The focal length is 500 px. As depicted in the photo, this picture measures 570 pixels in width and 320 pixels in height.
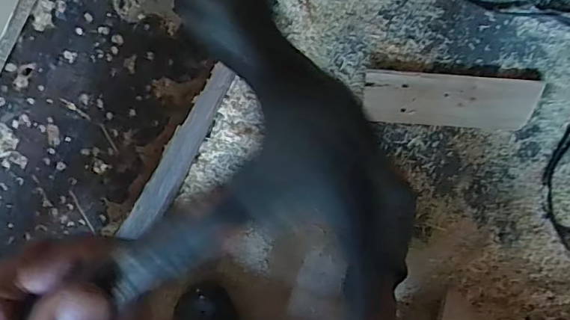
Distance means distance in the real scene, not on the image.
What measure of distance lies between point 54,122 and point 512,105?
1.031m

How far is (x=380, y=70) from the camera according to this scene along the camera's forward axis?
1047 millimetres

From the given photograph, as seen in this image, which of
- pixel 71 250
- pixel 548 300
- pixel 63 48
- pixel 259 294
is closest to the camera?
pixel 71 250

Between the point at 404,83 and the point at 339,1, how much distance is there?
8.43 inches

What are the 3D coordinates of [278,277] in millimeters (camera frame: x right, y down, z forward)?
(-13, 237, 1020)

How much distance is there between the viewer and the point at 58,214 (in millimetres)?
282

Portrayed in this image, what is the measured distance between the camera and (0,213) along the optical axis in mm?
283

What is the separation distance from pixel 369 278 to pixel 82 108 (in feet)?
2.676

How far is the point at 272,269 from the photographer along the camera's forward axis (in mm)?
1022

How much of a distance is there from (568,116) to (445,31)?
1.197ft

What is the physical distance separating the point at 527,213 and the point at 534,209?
1.8cm

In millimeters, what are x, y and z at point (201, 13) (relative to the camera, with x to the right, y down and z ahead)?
(-45, -79, 272)

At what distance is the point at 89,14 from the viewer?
27.1cm

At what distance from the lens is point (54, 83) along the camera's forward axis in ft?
0.902

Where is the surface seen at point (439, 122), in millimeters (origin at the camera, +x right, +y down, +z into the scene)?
(328, -80, 1071)

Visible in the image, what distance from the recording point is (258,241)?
102.8 centimetres

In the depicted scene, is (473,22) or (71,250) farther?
(473,22)

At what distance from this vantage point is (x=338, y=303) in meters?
1.022

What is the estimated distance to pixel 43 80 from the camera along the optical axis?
0.275m

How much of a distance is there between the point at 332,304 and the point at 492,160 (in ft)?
1.560

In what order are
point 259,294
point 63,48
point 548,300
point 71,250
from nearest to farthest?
1. point 71,250
2. point 63,48
3. point 259,294
4. point 548,300

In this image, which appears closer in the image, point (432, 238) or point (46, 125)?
point (46, 125)
